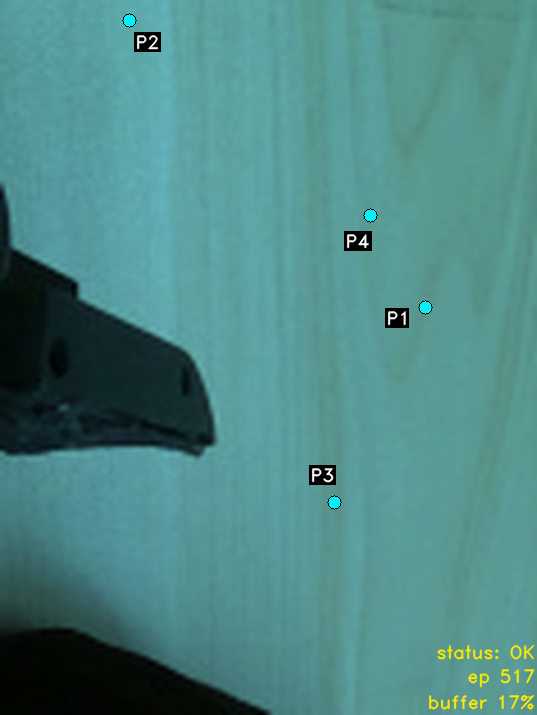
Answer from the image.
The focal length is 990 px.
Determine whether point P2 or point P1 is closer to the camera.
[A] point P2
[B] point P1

A

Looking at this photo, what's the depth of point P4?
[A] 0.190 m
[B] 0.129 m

A

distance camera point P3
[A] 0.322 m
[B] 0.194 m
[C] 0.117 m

B

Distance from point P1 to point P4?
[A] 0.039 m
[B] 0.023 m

B

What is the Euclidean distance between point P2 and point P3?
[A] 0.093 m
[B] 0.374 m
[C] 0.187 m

A

